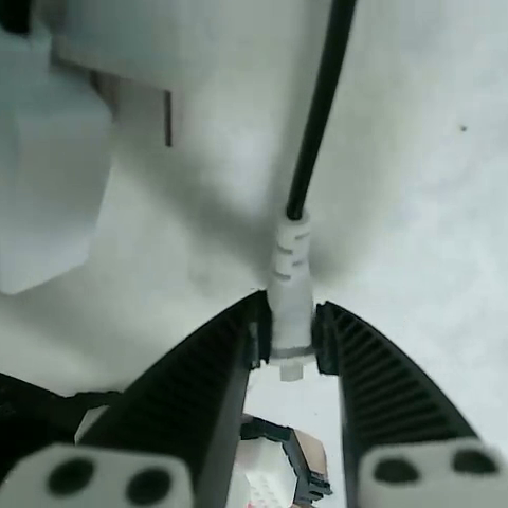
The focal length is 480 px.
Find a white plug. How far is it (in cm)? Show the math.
Position in the image: (290, 286)
Edges: (268, 297), (312, 295)
Apparent size = sqrt((312 - 268)^2 + (297 - 295)^2) = 44 px
Real size: about 1.1 cm
Distance = focal length * real size / apparent size = 480 * 1.1 / 44 = 12.0 cm
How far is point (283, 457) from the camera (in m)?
0.21
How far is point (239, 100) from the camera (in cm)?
9.3
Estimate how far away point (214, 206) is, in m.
0.12
